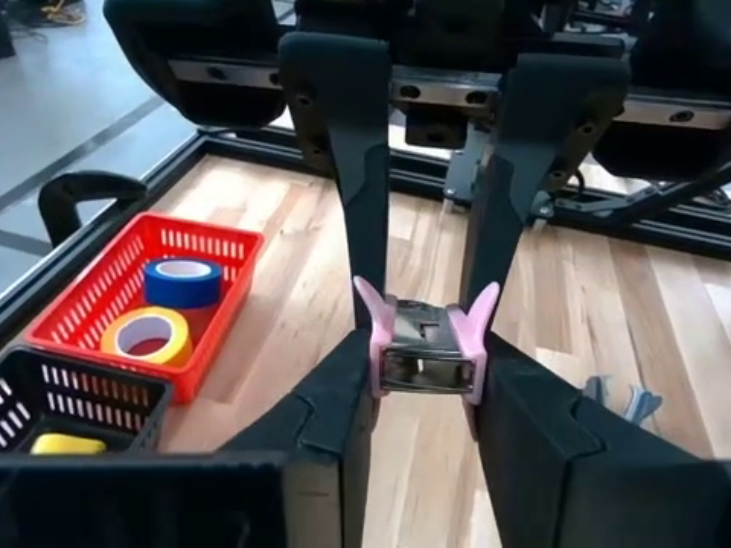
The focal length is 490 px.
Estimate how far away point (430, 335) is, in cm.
9.8
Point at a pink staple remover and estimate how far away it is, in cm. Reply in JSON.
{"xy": [427, 352], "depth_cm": 9.0}
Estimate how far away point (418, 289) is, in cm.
47.8
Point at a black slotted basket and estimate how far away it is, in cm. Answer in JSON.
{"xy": [41, 393], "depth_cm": 32.6}
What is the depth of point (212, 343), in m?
0.359
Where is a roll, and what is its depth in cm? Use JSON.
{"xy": [183, 280], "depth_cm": 38.3}
